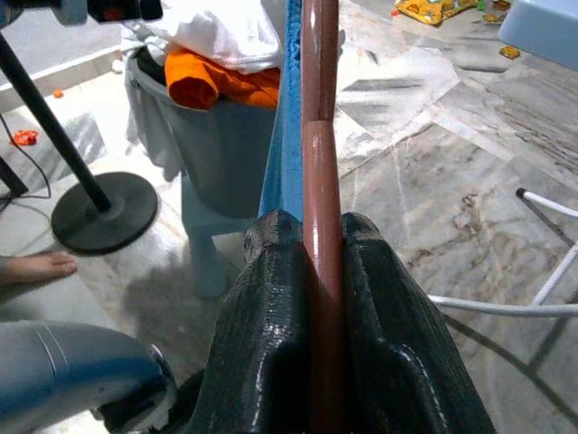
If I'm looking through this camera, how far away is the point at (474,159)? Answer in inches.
48.5 inches
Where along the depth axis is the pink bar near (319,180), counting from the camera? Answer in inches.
3.3 inches
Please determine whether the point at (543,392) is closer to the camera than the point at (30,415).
nope
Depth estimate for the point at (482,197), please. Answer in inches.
44.6 inches
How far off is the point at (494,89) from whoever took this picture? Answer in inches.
57.7 inches
